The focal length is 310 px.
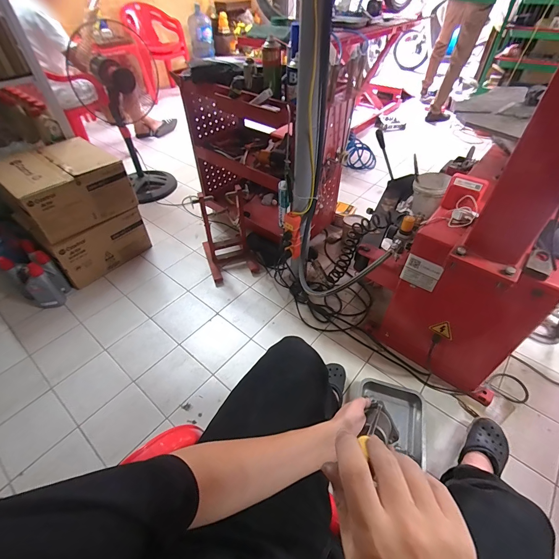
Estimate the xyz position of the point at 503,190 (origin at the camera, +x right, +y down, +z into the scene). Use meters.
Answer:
(0.482, -0.191, 0.655)

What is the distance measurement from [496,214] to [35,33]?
258.4cm

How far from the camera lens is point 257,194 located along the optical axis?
6.239 feet

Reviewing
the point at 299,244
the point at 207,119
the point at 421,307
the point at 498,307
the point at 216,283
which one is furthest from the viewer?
the point at 207,119

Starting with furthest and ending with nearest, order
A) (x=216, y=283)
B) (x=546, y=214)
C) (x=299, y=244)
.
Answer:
(x=216, y=283) → (x=299, y=244) → (x=546, y=214)

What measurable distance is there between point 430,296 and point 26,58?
1.931m

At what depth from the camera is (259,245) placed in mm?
1668

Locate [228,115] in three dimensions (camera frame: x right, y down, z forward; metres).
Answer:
(-0.283, -0.914, 1.704)

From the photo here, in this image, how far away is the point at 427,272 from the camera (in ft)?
2.935

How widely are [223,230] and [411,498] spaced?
5.465 ft

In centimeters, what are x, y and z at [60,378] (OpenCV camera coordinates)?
(-81.2, 36.7, 113.1)

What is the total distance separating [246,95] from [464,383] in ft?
4.241

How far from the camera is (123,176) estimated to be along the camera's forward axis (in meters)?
1.381

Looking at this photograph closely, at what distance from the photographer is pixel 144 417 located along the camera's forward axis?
42.21 inches

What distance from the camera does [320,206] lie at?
1.440 m

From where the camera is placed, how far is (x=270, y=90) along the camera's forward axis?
1.073 meters

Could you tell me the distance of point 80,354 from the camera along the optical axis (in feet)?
3.957

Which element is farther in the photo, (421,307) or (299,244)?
(299,244)

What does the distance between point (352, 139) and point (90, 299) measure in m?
2.026

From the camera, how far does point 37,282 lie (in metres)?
1.259

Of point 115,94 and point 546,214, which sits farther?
point 115,94

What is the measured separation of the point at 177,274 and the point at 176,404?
0.674m

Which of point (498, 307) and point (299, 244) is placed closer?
point (498, 307)
